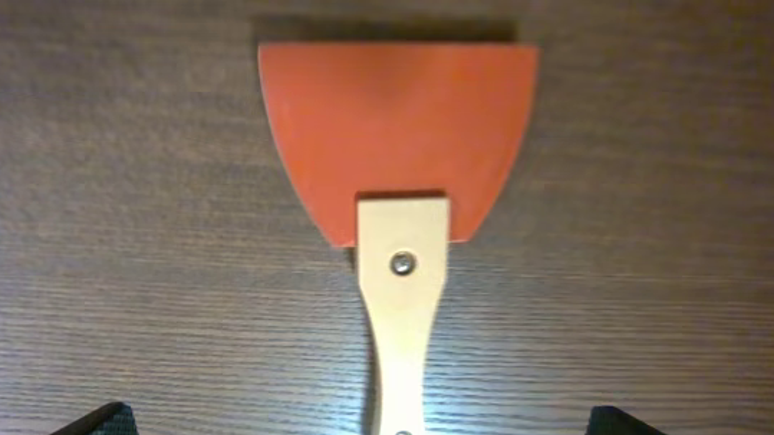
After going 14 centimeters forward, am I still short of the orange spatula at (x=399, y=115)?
No
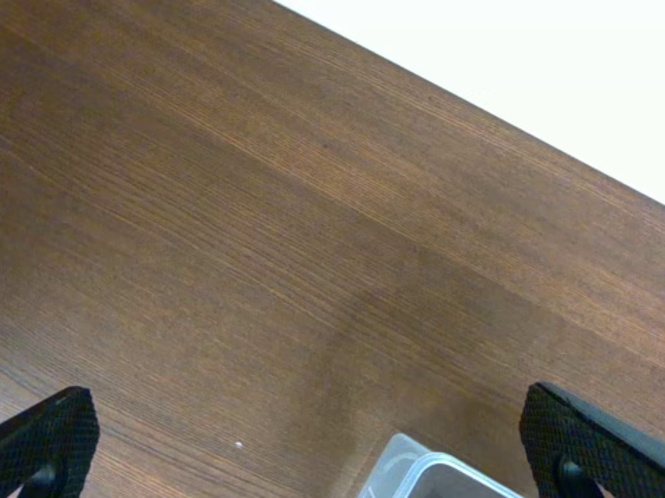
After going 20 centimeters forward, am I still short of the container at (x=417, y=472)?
No
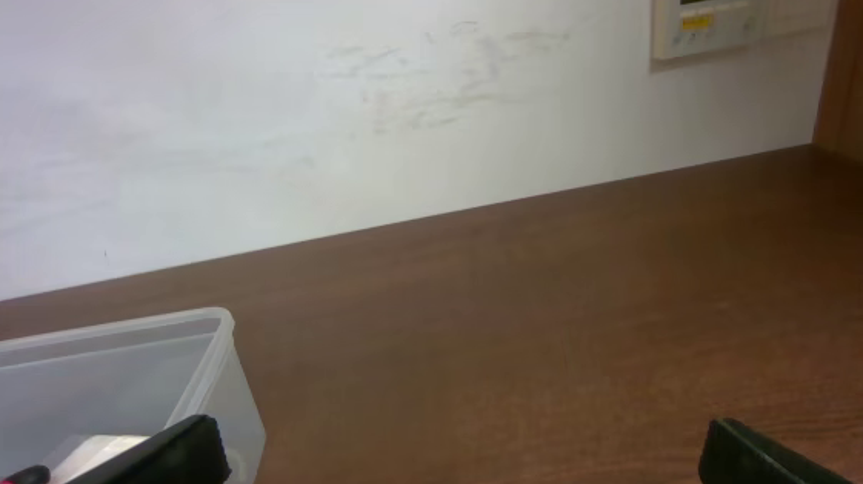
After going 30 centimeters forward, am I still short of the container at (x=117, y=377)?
No
